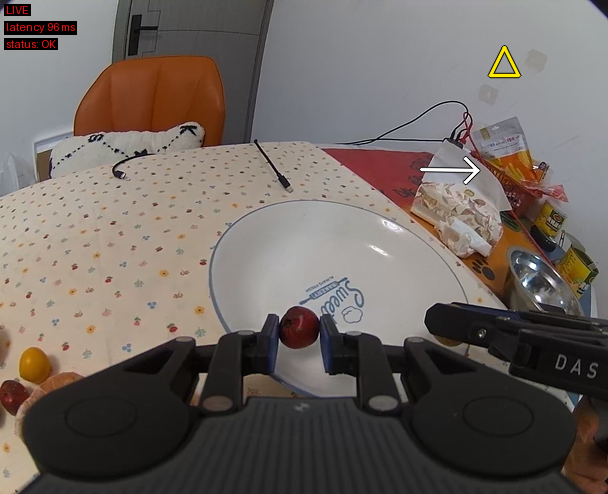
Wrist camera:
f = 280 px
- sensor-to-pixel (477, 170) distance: 320 mm
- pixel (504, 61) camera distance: 493 mm
